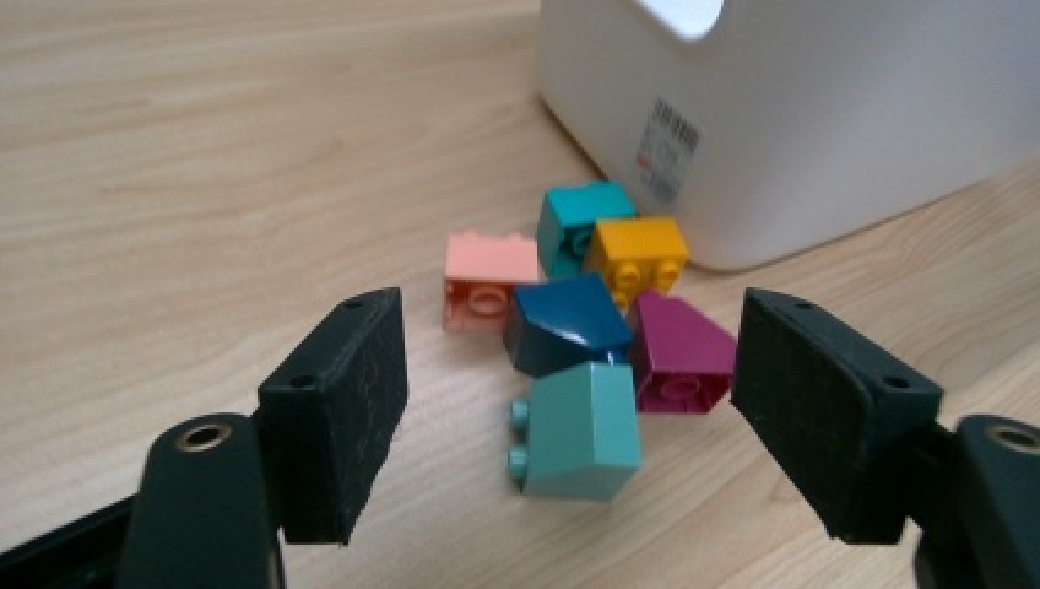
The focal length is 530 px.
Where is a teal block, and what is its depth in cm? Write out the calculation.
Location: (575, 204)
Opposite edges: (546, 194), (589, 237)
Size in pixels = sqrt((589 - 546)^2 + (237 - 194)^2) = 61 px
Physical size: about 2.3 cm
Depth = focal length * physical size / size in pixels = 530 * 2.3 / 61 = 20.0 cm
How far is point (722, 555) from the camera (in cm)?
16.2
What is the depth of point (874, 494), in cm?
7.1
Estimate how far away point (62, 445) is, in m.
0.16
